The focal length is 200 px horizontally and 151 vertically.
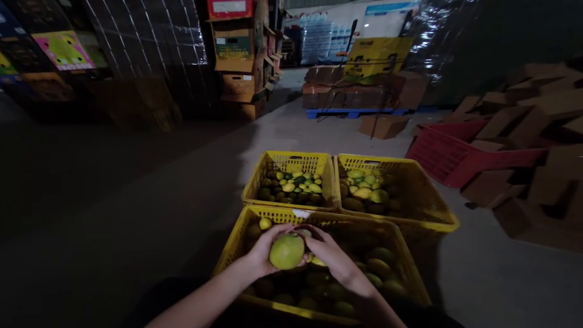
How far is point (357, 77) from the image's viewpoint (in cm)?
244.6

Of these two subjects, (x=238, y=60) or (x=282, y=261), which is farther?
(x=238, y=60)

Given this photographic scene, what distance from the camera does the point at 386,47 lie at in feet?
7.347

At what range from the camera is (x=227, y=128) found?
1946mm

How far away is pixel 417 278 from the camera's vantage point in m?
0.536

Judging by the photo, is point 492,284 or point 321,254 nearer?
point 321,254

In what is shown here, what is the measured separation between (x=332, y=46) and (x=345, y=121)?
7467mm

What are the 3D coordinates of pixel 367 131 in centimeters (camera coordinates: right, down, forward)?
(67.6, -39.7, 206.7)

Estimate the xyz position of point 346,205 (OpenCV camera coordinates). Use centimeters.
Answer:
(24.9, 26.5, 99.4)

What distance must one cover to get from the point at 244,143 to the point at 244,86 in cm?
81.6

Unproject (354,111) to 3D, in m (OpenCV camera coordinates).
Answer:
(0.623, -0.727, 2.319)

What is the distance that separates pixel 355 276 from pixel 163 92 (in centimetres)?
241.3

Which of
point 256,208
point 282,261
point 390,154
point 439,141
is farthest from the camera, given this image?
point 390,154

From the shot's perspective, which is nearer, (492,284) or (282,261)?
(282,261)

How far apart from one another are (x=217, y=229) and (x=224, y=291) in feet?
2.322

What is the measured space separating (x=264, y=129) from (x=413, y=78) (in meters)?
1.495

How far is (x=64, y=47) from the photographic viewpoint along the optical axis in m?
1.509

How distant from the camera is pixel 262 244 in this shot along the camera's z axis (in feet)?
1.040

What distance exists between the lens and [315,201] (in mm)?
1005

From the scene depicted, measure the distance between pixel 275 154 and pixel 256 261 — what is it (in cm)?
86.8

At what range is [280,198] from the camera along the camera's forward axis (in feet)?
3.334

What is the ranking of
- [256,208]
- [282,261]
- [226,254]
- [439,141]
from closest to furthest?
[282,261] < [226,254] < [256,208] < [439,141]

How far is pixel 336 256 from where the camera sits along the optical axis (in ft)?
1.033
